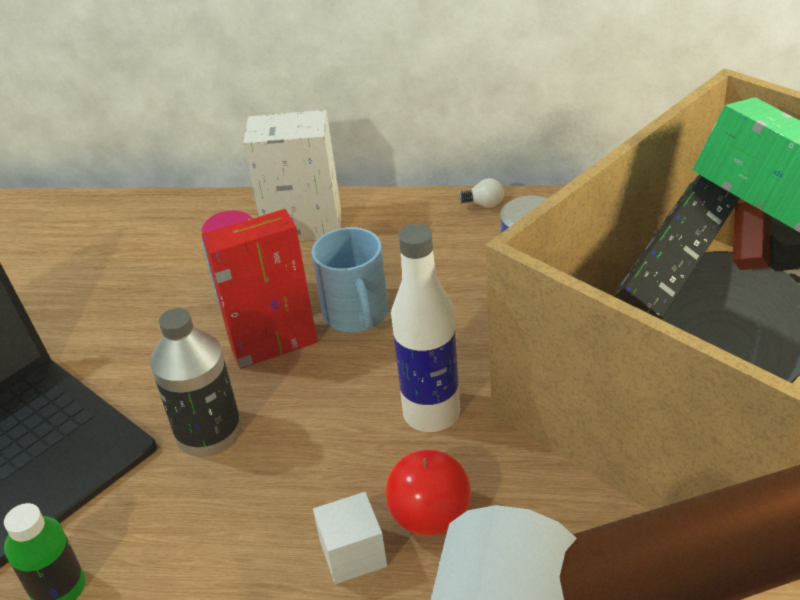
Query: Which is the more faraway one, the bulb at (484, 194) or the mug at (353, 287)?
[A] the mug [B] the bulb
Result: B
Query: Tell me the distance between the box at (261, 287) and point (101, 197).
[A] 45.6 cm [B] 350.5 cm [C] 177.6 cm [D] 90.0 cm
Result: A
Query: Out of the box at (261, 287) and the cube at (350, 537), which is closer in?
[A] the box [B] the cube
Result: B
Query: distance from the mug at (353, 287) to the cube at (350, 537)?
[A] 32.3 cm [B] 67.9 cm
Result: A
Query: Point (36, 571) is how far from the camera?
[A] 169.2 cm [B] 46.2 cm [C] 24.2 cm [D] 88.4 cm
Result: D
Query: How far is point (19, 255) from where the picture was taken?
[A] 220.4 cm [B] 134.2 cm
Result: B
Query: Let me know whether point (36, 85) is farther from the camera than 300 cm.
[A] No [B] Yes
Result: A
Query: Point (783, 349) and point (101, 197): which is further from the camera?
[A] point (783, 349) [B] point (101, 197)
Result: B
